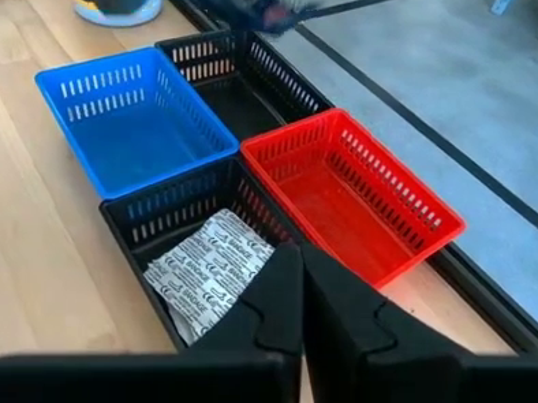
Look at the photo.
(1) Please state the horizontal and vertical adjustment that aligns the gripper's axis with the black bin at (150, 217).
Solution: 9.3 centimeters to the left; 8.3 centimeters down
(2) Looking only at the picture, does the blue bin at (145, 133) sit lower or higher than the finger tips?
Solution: higher
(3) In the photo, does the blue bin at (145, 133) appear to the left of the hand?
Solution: yep
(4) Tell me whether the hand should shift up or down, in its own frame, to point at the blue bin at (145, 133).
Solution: down
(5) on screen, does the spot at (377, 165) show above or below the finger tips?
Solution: above
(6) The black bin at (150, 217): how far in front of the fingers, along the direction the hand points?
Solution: 21.0 centimeters
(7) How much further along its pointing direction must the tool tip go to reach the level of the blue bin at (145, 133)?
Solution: 31.4 centimeters
